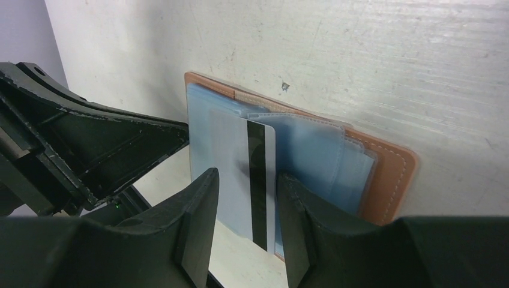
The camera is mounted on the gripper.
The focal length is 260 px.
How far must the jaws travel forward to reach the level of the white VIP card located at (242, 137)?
0.7 inches more.
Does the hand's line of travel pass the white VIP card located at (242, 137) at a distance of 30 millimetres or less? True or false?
True
